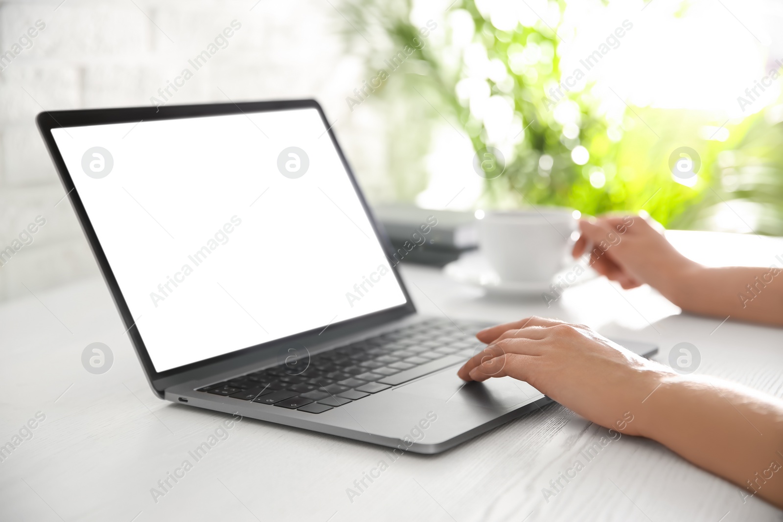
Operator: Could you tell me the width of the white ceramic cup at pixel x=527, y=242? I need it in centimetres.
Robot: Maybe 9.0 cm.
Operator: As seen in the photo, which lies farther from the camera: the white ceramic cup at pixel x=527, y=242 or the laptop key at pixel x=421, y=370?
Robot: My answer is the white ceramic cup.
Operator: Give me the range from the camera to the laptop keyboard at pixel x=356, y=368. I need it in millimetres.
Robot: Looks like 770 mm.
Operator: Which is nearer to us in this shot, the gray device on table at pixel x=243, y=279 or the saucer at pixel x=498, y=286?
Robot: It's the gray device on table.
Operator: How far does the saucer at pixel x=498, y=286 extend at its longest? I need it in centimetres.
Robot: It's about 14.9 cm long.
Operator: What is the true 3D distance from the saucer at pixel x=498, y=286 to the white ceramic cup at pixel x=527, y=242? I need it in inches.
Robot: It's about 2.2 in.
